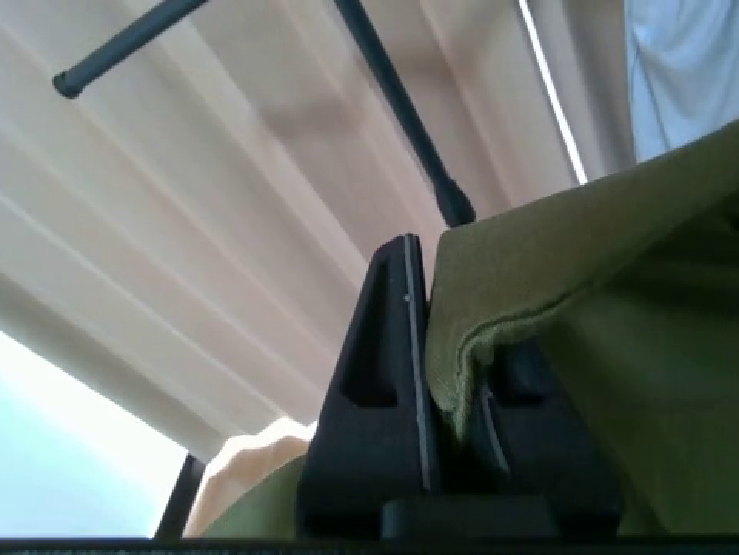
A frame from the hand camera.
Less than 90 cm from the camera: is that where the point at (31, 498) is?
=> No
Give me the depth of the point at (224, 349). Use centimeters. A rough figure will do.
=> 126 cm
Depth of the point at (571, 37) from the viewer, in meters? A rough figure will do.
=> 0.59 m
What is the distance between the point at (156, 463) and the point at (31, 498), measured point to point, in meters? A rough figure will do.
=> 0.34 m
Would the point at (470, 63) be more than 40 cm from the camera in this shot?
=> Yes
